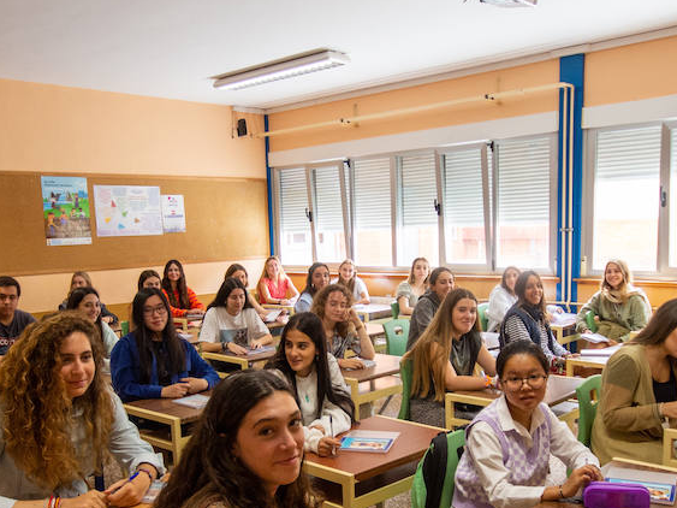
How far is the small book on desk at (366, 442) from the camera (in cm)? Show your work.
Edge pixels: (341, 439), (394, 443)
Actual size ≈ 21.4 cm
Size in the image = √((394 − 341)² + (443 − 439)²) = 53 px
Focal length ≈ 710 px
Depth = focal length × actual size / size in the image = 710 × 21.4 / 53 = 286.7 cm
